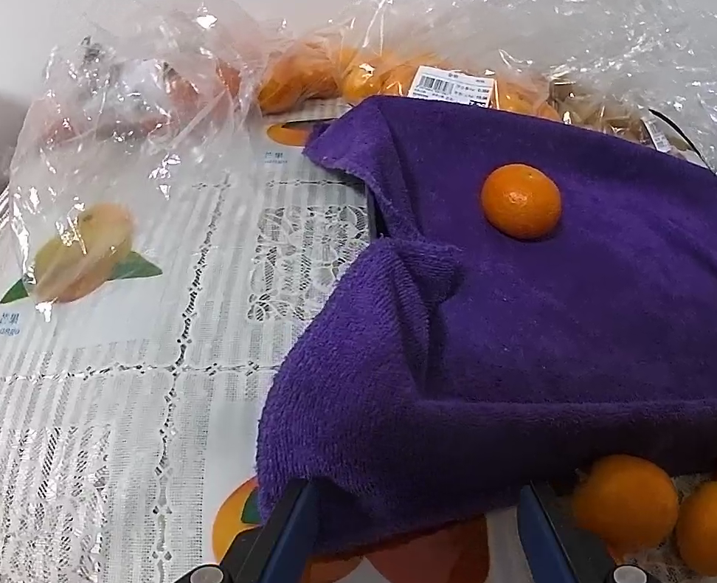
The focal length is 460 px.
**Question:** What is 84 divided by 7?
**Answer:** It's 12.

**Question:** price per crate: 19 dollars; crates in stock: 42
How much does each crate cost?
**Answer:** Each crate costs 19 dollars.

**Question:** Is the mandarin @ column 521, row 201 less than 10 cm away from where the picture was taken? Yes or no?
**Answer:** no

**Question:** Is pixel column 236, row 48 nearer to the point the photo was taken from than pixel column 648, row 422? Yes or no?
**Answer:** no

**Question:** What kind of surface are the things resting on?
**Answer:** They are on a surface with a white, lace-patterned cover printed with fruit.

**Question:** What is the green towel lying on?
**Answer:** The towel is purple, not green; it's over the patterned cover.

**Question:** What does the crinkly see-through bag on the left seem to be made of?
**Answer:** It seems to be made of thin, clear plastic.

